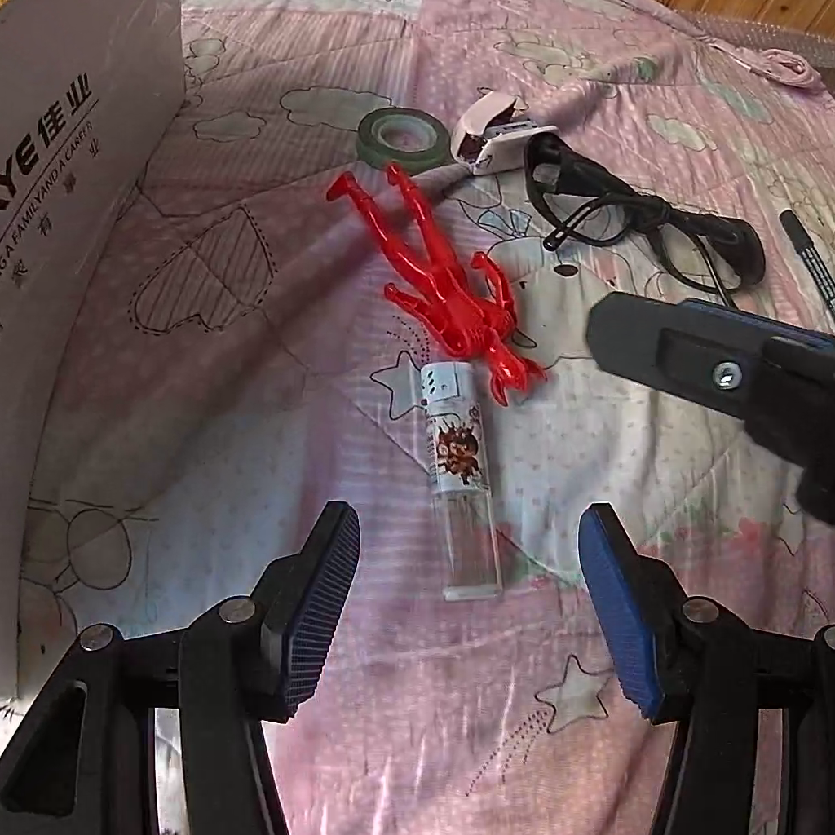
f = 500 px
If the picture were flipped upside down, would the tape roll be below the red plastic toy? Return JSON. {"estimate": "yes"}
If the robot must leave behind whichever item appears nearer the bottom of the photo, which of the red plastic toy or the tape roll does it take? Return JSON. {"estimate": "the tape roll"}
